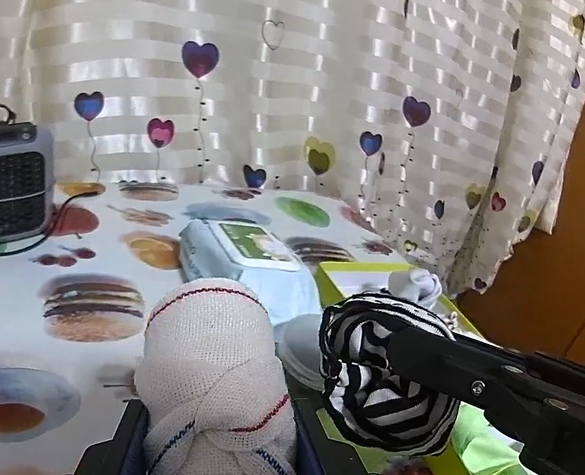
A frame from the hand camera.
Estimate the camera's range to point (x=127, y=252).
Somewhere near 0.408 metres.

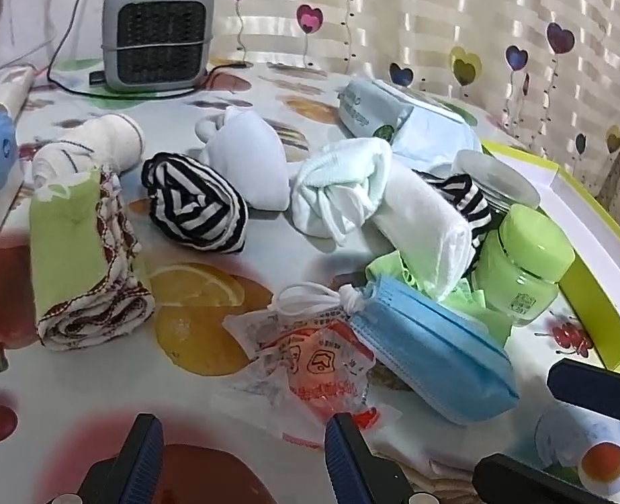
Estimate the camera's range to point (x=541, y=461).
Somewhere near 0.170 metres.

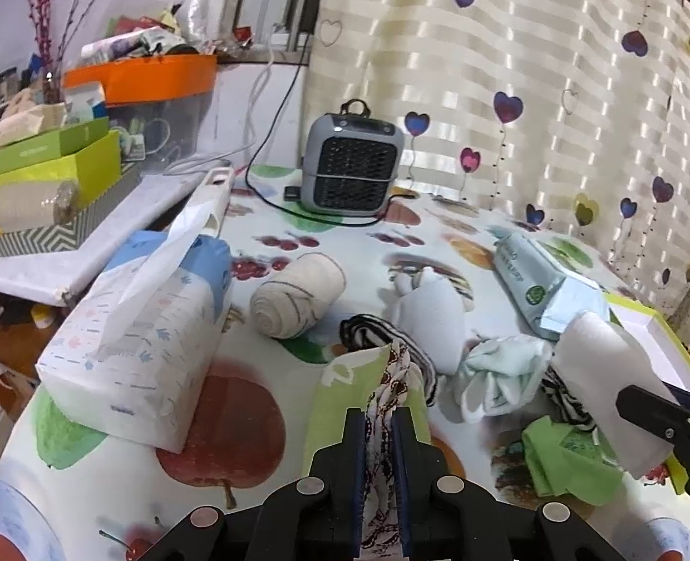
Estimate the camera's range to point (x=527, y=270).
Somewhere near 0.339 metres.

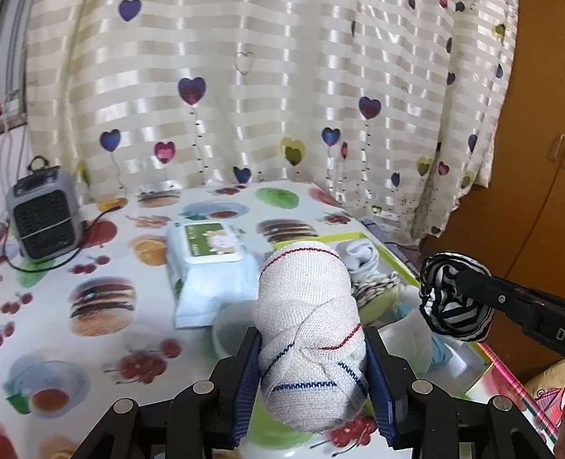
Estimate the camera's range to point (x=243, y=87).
Somewhere near 0.530 metres.

